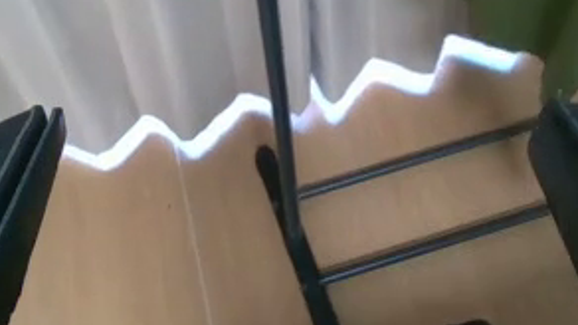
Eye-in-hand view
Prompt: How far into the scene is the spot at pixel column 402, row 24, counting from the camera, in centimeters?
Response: 117.9 cm from the camera.

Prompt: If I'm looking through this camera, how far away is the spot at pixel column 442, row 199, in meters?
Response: Maybe 1.139 m.

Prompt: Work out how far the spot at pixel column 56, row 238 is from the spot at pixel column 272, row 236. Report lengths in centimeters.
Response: About 39.7 cm.

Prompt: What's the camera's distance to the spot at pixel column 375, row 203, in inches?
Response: Close to 45.0 in.

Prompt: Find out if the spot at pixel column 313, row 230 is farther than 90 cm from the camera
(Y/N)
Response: Y

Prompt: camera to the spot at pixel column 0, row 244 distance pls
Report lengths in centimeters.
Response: Close to 12.1 cm.

